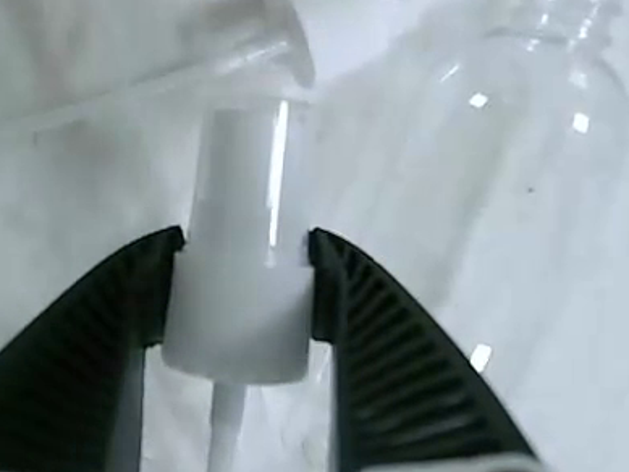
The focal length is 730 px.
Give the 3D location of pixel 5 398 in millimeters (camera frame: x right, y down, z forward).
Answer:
(-39, 21, 93)

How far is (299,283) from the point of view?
127mm

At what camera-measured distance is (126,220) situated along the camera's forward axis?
0.523ft

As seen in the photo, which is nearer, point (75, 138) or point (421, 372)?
point (421, 372)

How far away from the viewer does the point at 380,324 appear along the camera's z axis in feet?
0.37

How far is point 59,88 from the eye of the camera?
15.0cm

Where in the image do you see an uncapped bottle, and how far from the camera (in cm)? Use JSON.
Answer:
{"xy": [532, 99], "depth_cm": 18.0}

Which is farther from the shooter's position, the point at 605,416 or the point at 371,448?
the point at 605,416

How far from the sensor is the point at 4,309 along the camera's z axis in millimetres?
156

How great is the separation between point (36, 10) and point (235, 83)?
1.77 inches

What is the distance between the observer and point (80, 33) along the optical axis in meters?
0.15

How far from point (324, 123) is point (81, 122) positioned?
0.178ft

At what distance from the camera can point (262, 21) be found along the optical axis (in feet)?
0.53

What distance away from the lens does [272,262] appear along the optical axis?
126 mm

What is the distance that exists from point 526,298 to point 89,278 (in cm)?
11.6

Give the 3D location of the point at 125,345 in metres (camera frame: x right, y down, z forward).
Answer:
(-0.028, 0.016, 0.106)

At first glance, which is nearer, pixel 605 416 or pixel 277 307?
pixel 277 307
